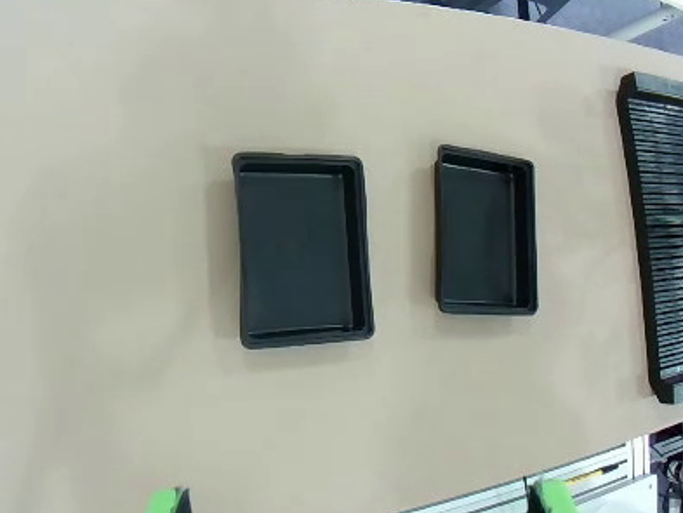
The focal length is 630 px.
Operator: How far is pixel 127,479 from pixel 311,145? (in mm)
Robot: Approx. 390mm
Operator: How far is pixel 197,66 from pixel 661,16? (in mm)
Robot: Approx. 1071mm
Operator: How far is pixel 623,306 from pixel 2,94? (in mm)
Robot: Approx. 809mm
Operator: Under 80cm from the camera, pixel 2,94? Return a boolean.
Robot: True
